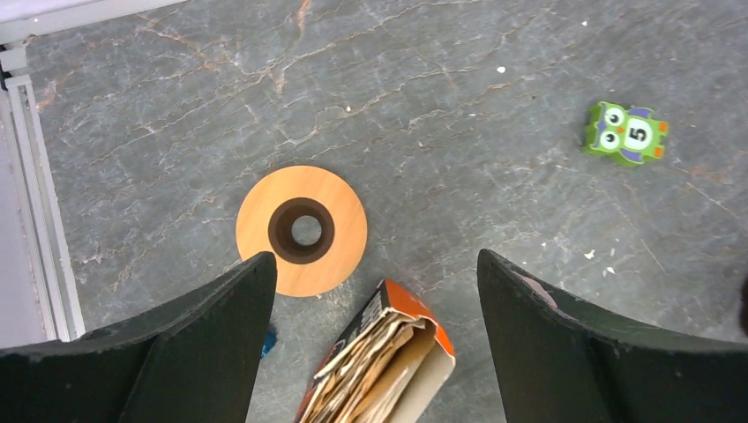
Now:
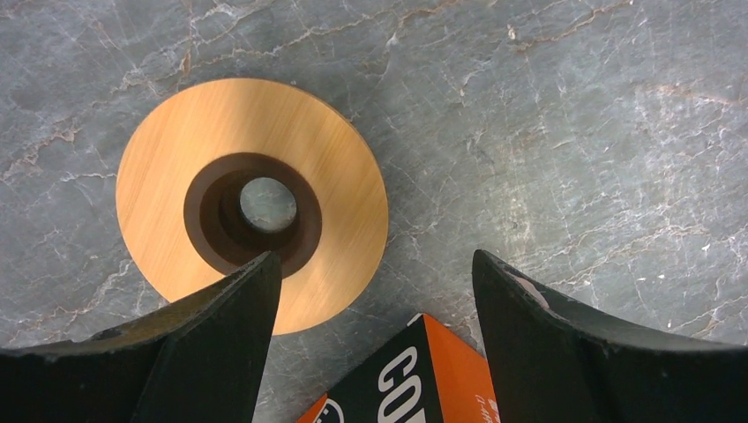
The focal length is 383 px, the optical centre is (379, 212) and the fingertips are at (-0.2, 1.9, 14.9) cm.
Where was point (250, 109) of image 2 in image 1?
[302, 178]
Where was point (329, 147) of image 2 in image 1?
[338, 194]
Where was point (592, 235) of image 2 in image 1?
[479, 240]
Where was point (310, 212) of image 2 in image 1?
[328, 226]
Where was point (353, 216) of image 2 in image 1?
[349, 227]
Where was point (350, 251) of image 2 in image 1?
[348, 245]
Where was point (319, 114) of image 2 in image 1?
[334, 179]
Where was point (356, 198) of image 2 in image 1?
[350, 217]
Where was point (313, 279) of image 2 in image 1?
[330, 261]
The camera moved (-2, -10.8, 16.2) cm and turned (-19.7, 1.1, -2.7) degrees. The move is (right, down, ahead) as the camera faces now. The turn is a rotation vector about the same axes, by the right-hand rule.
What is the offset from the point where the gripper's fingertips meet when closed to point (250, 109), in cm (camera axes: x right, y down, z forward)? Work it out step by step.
In image 1: (302, 178)
Lens distortion: small
Corrected for the turn = (302, 178) rotated by (19.7, -1.1, 2.7) degrees = (291, 30)
Disparity in y = 30 - 109 = -79 px
Pixels from centre = 30 - 212 = -182 px
Depth = (focal length * move down - pixels from centre * move ahead) / disparity = (383 * (-10.8) - (-182) * 16.2) / (-79) = (-4136.4 - (-2948.4)) / (-79) = -1188 / (-79) = 15.0 cm
Right of the camera = (x - centre x) * depth / focal length = (250 - 379) * 15.0 / 383 = -5.1 cm
Down from the camera = (y - centre y) * depth / focal length = (109 - 212) * 15.0 / 383 = -4.0 cm
Offset = (right, down, depth) - fingertips = (-5.1, -4.0, 15.0) - (-0.2, 1.9, 14.9) = (-4.9, -5.9, 0.1) cm
Between the fingers? no
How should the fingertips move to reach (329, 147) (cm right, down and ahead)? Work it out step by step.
In image 1: (338, 194)
Lens distortion: small
Corrected for the turn = (338, 194) rotated by (19.7, -1.1, 2.7) degrees = (331, 52)
Disparity in y = 52 - 147 = -95 px
Pixels from centre = 52 - 212 = -160 px
Depth = (focal length * move down - pixels from centre * move ahead) / disparity = (383 * (-10.8) - (-160) * 16.2) / (-95) = (-4136.4 - (-2592)) / (-95) = -1544.4 / (-95) = 16.3 cm
Right of the camera = (x - centre x) * depth / focal length = (329 - 379) * 16.3 / 383 = -2.1 cm
Down from the camera = (y - centre y) * depth / focal length = (147 - 212) * 16.3 / 383 = -2.8 cm
Offset = (right, down, depth) - fingertips = (-2.1, -2.8, 16.3) - (-0.2, 1.9, 14.9) = (-1.9, -4.7, 1.4) cm
Between the fingers? no
